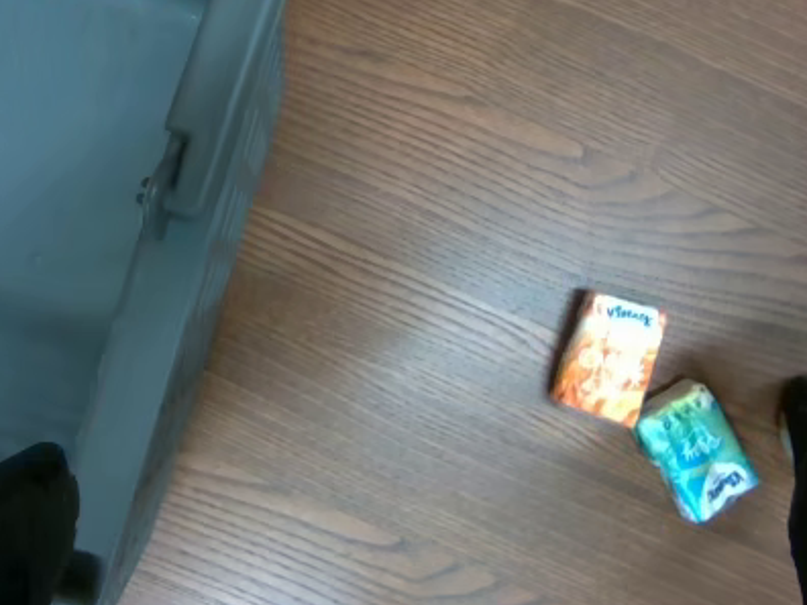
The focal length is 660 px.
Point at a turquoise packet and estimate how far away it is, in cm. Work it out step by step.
Location: (681, 430)
Endpoints: (662, 394), (727, 506)
Apparent span = √((727 - 662)² + (506 - 394)²) = 129 px
Physical span ≈ 8.0 cm
Distance from the camera = focal length × physical span / apparent span = 660 × 8.0 / 129 = 40.9 cm
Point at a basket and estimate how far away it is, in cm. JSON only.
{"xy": [17, 31], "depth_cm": 40.7}
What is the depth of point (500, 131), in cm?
44.2
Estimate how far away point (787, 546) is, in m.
0.085
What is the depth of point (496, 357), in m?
0.435
